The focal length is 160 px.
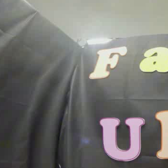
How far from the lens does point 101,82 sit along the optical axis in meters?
1.22

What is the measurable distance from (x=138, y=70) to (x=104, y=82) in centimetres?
27.1

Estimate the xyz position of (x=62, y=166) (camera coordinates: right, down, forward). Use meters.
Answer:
(-0.235, 0.643, 1.035)

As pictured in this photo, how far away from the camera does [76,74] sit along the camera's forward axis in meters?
1.38

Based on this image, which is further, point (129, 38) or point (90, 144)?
point (129, 38)

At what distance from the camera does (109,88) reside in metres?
1.15

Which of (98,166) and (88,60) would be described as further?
(88,60)

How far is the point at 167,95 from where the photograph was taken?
867mm

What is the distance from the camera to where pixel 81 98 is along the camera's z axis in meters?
1.23

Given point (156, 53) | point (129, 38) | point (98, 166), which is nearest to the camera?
point (98, 166)

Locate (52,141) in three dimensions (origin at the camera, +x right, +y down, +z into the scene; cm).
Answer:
(-25.8, 42.1, 104.6)

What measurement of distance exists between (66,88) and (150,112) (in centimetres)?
70.7

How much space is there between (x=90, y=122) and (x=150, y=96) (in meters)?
0.47

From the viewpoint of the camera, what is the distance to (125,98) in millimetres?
1031

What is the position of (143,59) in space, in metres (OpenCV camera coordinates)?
(0.430, -0.219, 1.118)

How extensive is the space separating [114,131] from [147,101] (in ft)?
1.02

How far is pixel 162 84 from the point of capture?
92.9 cm

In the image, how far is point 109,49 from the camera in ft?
4.50

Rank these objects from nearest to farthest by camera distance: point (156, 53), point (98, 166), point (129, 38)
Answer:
point (98, 166) < point (156, 53) < point (129, 38)

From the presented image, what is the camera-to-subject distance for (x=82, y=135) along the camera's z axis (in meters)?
1.08

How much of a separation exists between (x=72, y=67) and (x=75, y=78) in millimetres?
125

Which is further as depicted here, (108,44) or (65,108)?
(108,44)

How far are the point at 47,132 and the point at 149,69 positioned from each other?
869mm
